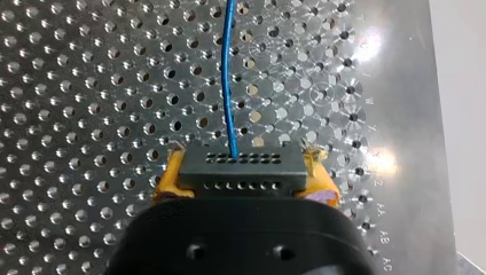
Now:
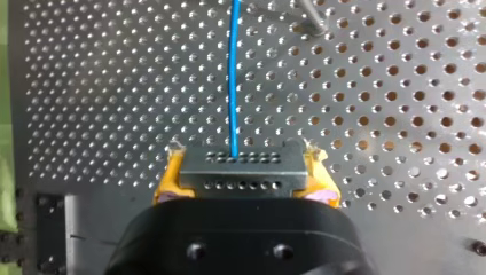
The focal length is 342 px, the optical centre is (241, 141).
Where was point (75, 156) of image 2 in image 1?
out of view
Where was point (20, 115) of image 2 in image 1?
out of view
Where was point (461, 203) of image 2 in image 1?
out of view
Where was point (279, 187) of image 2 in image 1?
moved
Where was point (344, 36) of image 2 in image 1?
out of view
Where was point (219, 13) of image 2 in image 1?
out of view
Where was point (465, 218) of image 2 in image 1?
out of view
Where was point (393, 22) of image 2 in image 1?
out of view
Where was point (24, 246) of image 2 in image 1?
out of view
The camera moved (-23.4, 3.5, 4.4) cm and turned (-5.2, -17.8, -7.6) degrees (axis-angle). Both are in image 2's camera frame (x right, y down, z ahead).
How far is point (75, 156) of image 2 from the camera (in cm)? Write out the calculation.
Match in image 1: out of view, so can't triangulate
Depth by eye: about 40.3 cm
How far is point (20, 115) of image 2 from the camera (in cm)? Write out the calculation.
Match in image 1: out of view, so can't triangulate
Depth by eye: about 43.2 cm
